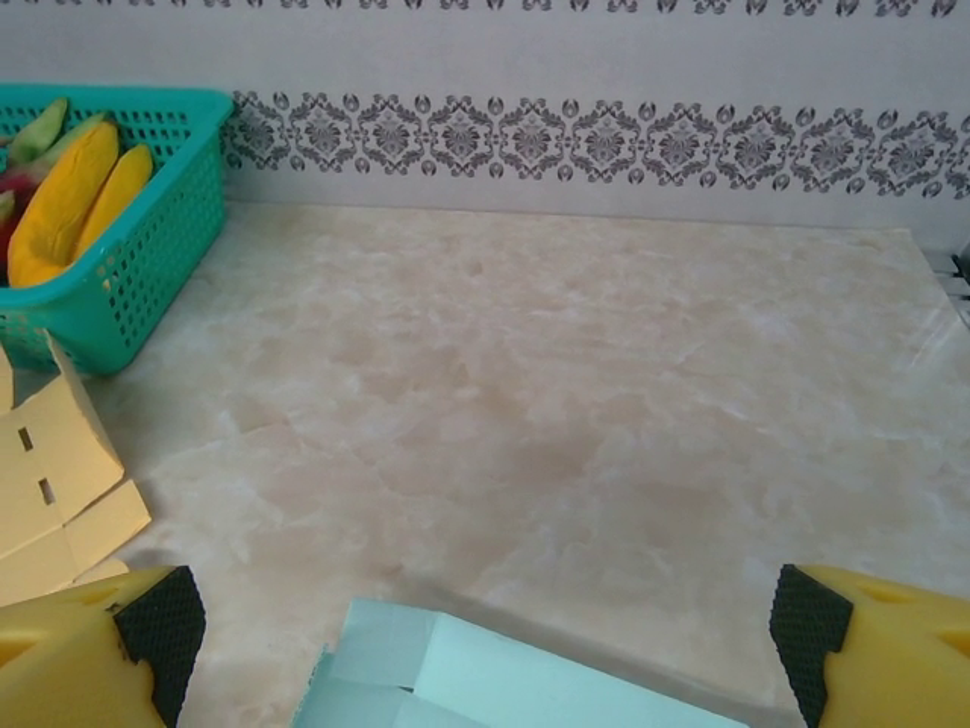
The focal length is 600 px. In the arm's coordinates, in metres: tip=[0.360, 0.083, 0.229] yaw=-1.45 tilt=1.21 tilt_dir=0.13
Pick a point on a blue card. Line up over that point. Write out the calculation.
Blue card: at (500, 684)
Where the gripper would land: below the image
Error right in the image ≈ -0.001 m
Error up in the image ≈ 0.044 m
Image right, in the arm's axes = (cos(yaw), sin(yaw)) = (cos(-1.45), sin(-1.45)) = (0.121, -0.993)
Image up, in the arm's axes = (-sin(yaw), cos(yaw)) = (0.993, 0.121)
Move = error right * image right + error up * image up = -0.001 * (0.121, -0.993) + 0.044 * (0.993, 0.121) = (0.044, 0.006) m
Goal = tip + move = (0.360, 0.083) + (0.044, 0.006) = (0.404, 0.089) m
Distance to move = sqrt(0.044^2 + 0.006^2) = 0.044 m
Lined up to begin with (within 0.02 m)? 0.044 >= 0.02, so no
